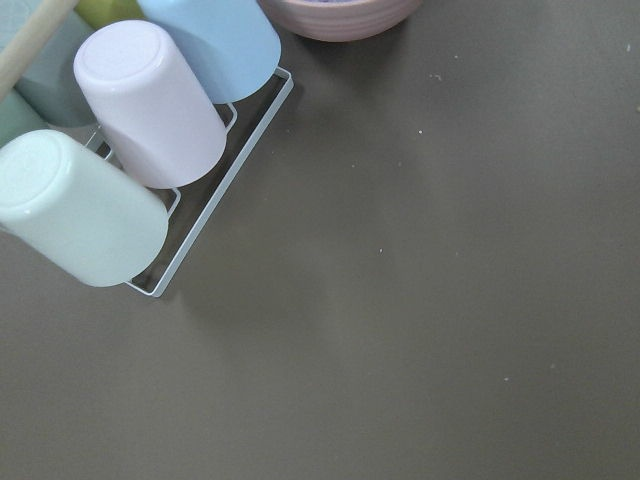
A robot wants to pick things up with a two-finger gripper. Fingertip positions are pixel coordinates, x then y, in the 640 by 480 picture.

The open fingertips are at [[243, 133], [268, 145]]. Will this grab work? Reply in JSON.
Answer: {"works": true}

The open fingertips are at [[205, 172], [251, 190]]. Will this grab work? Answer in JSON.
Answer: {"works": true}

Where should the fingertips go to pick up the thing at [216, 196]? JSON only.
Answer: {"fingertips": [[216, 176], [240, 188]]}

